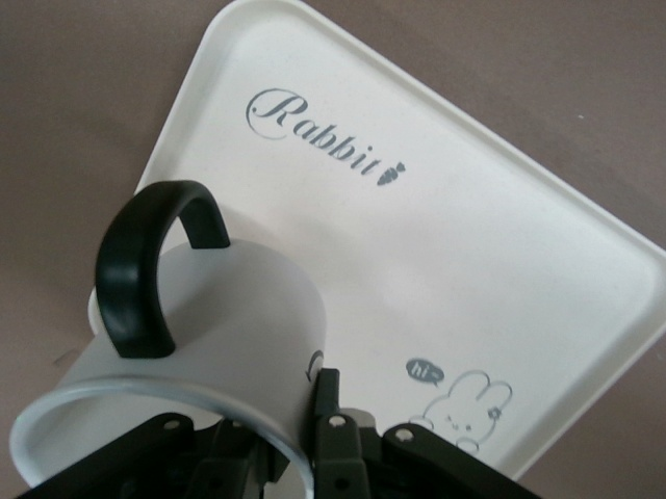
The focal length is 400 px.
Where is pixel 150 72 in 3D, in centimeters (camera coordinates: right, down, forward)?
(-9.3, -9.1, 20.0)

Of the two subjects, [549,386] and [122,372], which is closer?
[122,372]

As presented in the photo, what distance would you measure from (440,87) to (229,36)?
0.107 metres

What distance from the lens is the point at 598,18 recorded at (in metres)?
0.198

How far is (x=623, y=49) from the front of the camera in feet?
0.664

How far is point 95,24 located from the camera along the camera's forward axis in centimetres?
19.3

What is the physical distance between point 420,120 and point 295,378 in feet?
0.490

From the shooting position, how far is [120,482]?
0.091 m

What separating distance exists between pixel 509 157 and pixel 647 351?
0.548 ft

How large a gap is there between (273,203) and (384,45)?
0.324 ft

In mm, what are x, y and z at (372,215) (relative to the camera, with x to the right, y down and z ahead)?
(20, -21, 226)

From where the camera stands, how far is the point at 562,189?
22.4cm

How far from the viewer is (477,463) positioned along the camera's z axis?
99 mm

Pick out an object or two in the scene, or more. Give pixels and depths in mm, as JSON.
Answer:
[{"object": "cup", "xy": [198, 333], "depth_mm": 114}, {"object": "black loop handle", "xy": [146, 265], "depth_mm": 94}]

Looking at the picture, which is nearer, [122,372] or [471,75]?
[122,372]

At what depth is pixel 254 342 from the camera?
0.120m

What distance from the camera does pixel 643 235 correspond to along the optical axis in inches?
9.33

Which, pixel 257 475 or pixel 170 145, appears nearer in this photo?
pixel 257 475
